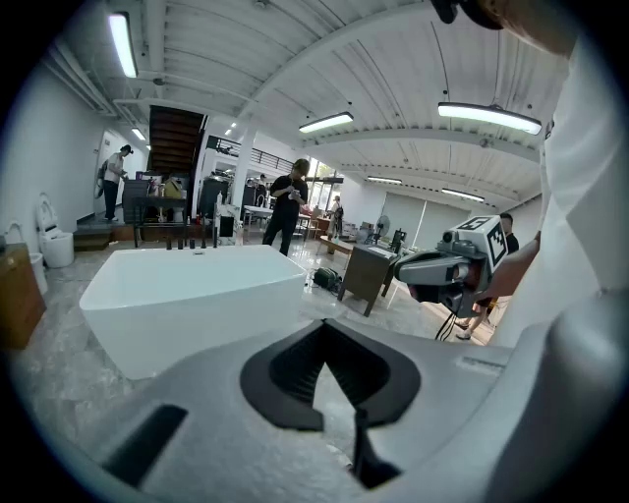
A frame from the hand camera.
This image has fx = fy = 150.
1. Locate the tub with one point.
x=187, y=295
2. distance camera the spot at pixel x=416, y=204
Approx. 5.15 m
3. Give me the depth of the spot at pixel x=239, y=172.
Approx. 2.86 m
